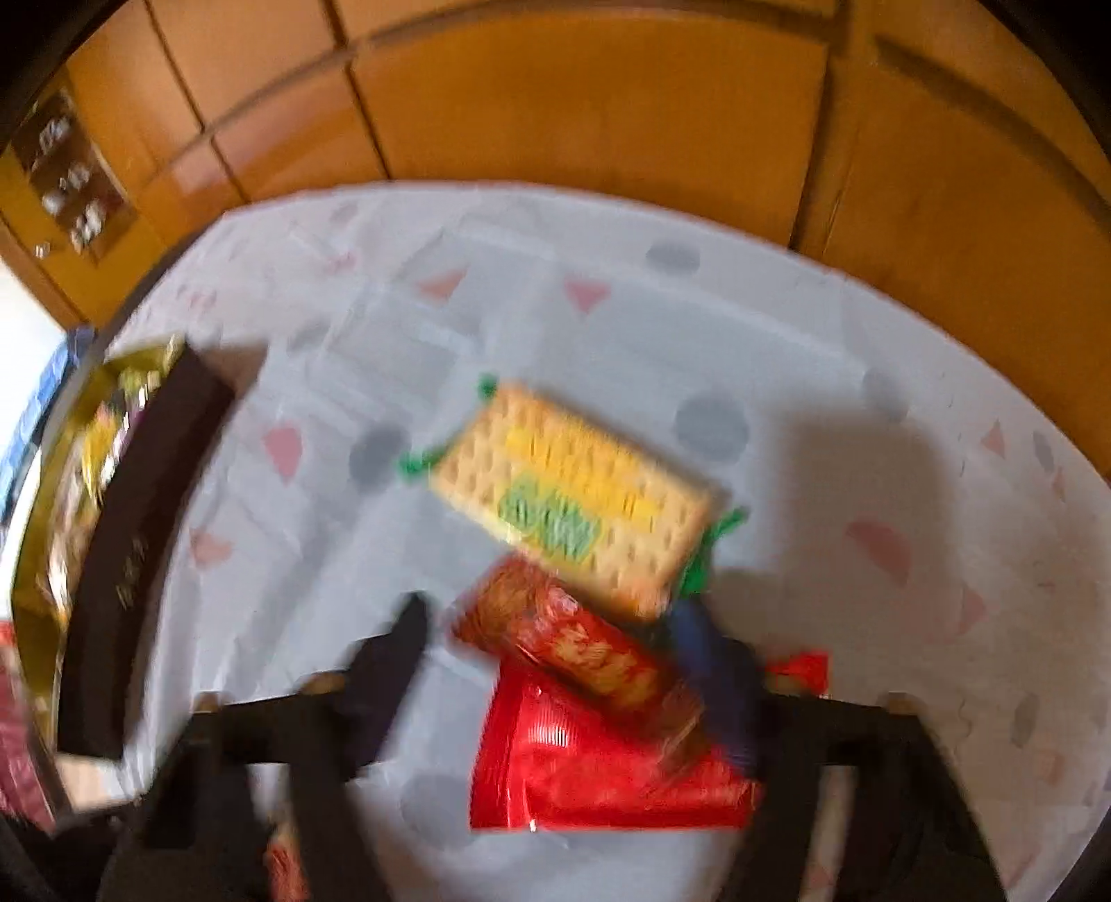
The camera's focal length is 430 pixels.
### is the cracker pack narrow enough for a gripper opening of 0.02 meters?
no

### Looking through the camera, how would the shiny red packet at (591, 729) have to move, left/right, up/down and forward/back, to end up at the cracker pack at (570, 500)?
left: 0.005 meters / up: 0.065 meters / forward: 0.025 meters

